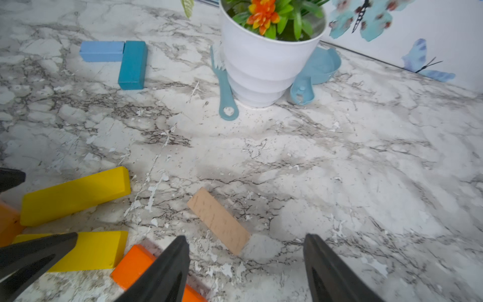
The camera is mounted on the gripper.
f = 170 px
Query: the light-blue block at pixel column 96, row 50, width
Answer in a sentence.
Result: For the light-blue block at pixel column 96, row 50, the width is 3 cm.
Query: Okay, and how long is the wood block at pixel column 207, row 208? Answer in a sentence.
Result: Along its longest axis, the wood block at pixel column 207, row 208 measures 7 cm.
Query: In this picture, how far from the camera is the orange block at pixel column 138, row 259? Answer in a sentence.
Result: From the lens, the orange block at pixel column 138, row 259 is about 16 cm away.
